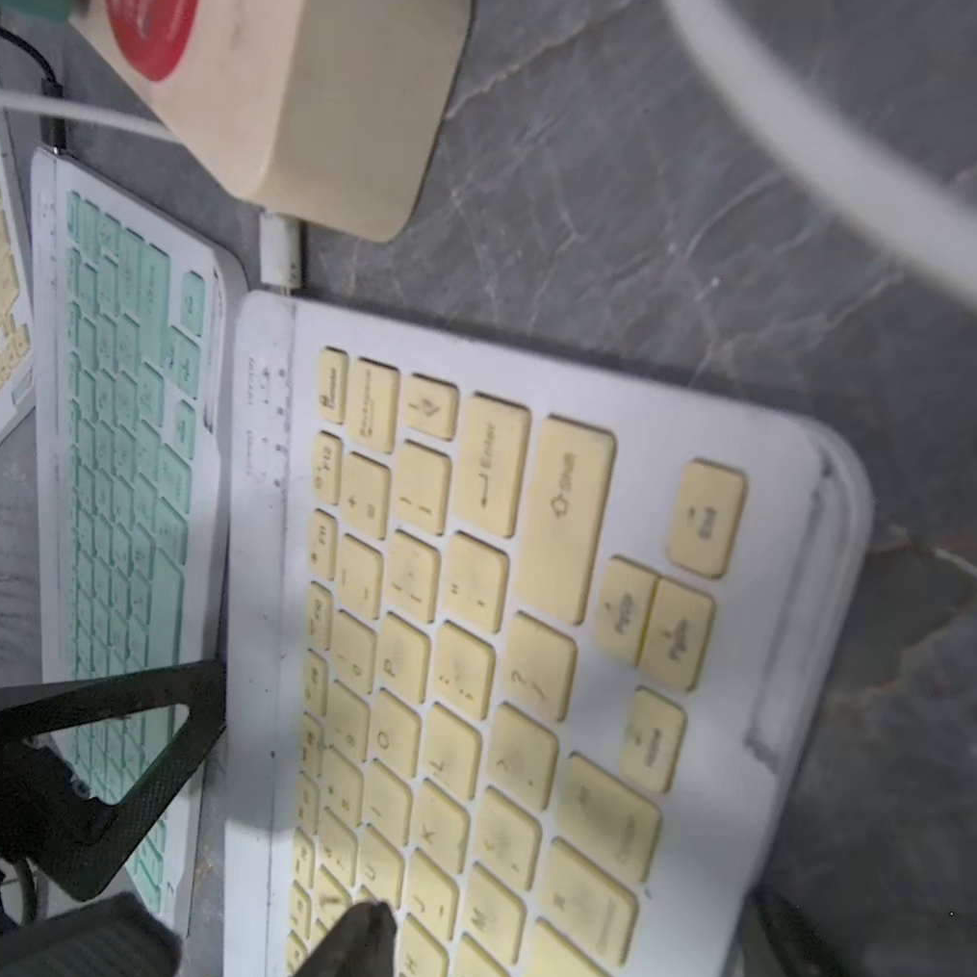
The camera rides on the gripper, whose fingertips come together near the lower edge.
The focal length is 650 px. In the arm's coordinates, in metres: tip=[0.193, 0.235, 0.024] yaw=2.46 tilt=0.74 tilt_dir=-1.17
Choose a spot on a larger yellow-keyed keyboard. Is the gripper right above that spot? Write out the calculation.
Larger yellow-keyed keyboard: pixel (540, 616)
Where the gripper would land: (625, 885)
Offset right in the picture ≈ -0.017 m
Offset up in the picture ≈ 0.040 m
Picture right, in the arm's axes = (cos(yaw), sin(yaw)) = (cos(2.46), sin(2.46)) = (-0.777, 0.630)
Picture up, in the arm's axes = (-sin(yaw), cos(yaw)) = (-0.630, -0.777)
Move = offset right × picture right + offset up × picture up = -0.017 × (-0.777, 0.630) + 0.040 × (-0.630, -0.777) = (-0.012, -0.042) m
New position = tip + move = (0.193, 0.235) + (-0.012, -0.042) = (0.181, 0.193) m
Distance to move = √((-0.012)² + (-0.042)²) = 0.044 m
Lined up (within 0.02 m)? 0.044 ≥ 0.02, so no
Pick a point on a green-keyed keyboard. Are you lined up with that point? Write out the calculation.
Green-keyed keyboard: pixel (141, 291)
Where the gripper would land: (625, 885)
Offset right in the picture ≈ -0.167 m
Offset up in the picture ≈ 0.111 m
Picture right, in the arm's axes = (cos(yaw), sin(yaw)) = (cos(2.46), sin(2.46)) = (-0.777, 0.630)
Picture up, in the arm's axes = (-sin(yaw), cos(yaw)) = (-0.630, -0.777)
Move = offset right × picture right + offset up × picture up = -0.167 × (-0.777, 0.630) + 0.111 × (-0.630, -0.777) = (0.060, -0.191) m
New position = tip + move = (0.193, 0.235) + (0.060, -0.191) = (0.253, 0.044) m
Distance to move = √(0.060² + (-0.191)²) = 0.200 m
Lined up (within 0.02 m)? 0.200 ≥ 0.02, so no
